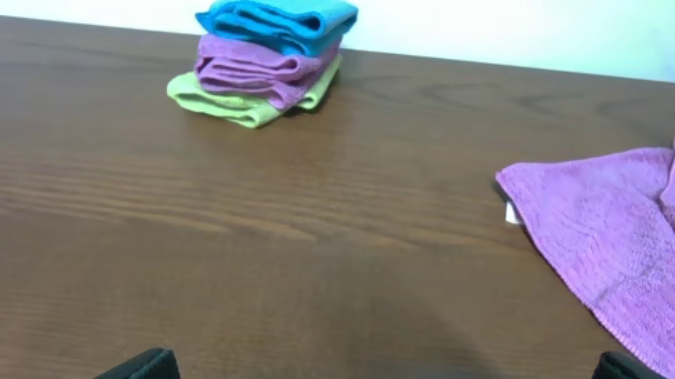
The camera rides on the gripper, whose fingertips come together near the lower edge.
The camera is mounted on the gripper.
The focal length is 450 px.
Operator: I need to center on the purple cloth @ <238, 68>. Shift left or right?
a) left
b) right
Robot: a) left
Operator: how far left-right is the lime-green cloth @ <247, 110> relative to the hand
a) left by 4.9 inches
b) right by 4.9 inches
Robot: a) left by 4.9 inches
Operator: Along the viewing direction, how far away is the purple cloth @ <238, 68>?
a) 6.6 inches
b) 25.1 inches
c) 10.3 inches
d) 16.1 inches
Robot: d) 16.1 inches
